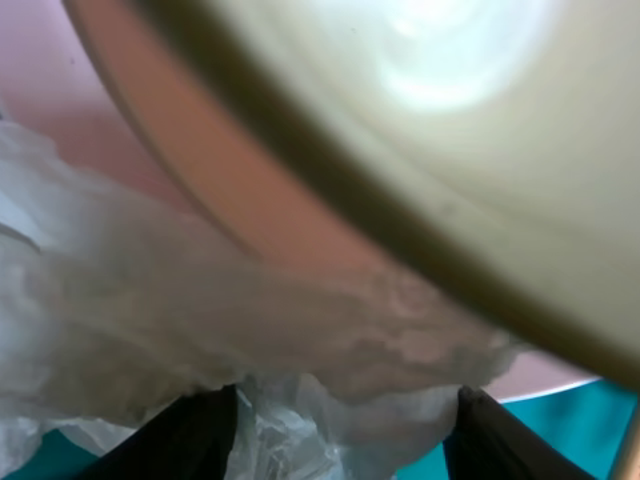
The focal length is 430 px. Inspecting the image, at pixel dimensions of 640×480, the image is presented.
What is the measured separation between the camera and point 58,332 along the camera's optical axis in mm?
83

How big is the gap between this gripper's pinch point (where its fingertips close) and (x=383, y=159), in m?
0.05

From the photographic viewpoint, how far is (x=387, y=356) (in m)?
0.09

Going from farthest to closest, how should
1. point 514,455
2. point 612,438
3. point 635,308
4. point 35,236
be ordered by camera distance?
point 612,438, point 635,308, point 35,236, point 514,455

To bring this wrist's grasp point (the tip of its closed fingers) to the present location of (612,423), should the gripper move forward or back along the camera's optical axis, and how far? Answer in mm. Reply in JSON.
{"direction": "forward", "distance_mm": 32}

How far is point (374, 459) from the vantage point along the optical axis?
8.5cm

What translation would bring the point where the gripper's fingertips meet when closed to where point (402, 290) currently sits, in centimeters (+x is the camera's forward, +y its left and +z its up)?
(0.0, -1.5, 2.3)

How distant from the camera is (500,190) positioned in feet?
0.33

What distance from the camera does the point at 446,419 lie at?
0.08 meters

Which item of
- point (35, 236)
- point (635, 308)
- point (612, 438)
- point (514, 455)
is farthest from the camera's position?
point (612, 438)

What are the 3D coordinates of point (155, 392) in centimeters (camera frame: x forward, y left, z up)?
(8.5, 3.2, -3.0)

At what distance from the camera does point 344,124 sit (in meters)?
0.09

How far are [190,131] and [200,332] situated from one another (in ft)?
0.13

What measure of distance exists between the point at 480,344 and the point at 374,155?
49 millimetres

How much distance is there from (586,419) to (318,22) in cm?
13.3

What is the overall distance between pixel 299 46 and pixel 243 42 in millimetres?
11

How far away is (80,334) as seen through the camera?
83 mm

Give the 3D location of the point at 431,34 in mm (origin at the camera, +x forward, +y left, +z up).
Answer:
(91, -24, 44)

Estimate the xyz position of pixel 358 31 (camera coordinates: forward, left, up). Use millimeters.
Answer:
(91, -8, 44)

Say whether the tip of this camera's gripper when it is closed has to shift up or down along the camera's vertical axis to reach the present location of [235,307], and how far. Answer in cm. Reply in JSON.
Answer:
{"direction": "up", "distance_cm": 2.1}

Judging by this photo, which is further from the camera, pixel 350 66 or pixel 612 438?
pixel 612 438

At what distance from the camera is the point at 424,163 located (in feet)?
0.32

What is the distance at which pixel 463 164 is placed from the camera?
0.10m

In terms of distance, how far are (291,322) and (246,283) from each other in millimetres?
12

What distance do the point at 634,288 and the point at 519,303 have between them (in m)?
0.03

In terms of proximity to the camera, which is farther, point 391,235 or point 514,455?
point 391,235
